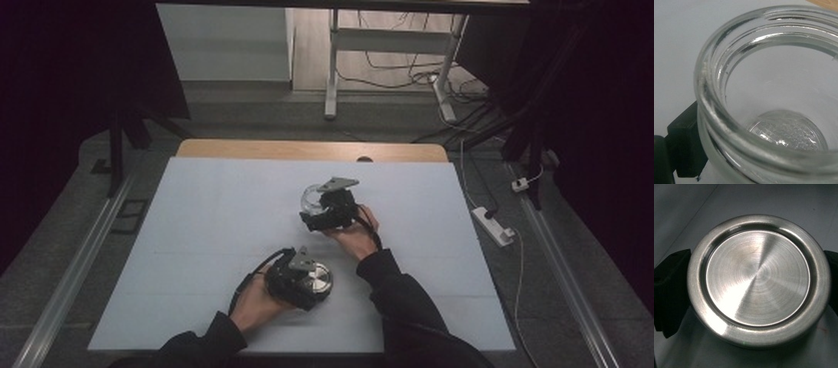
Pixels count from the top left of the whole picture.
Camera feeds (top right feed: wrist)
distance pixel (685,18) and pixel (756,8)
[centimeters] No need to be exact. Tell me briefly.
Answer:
Close to 10 cm.
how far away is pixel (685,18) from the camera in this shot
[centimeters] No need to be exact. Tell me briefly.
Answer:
Depth: 25 cm.
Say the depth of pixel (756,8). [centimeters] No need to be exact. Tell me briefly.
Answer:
Close to 26 cm.
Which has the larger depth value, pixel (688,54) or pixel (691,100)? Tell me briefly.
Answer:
Pixel (688,54) is further away.
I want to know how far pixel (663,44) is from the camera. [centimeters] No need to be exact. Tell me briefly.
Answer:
Looks like 22 cm.
